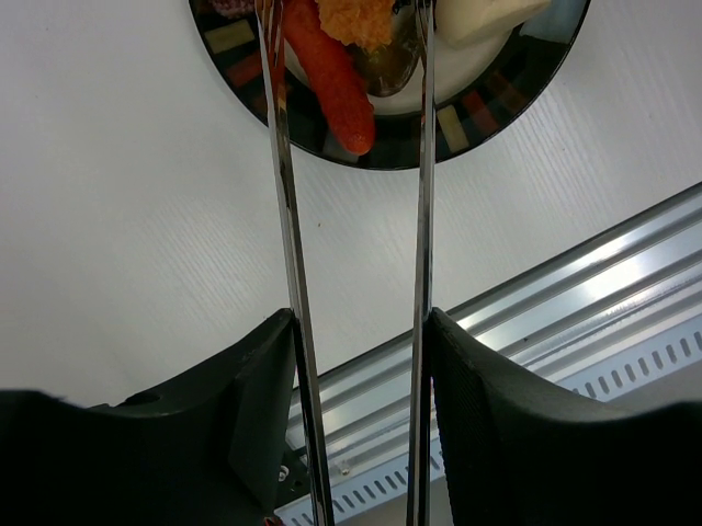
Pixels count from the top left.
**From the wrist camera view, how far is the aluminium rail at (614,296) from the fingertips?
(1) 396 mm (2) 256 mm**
(2) 256 mm

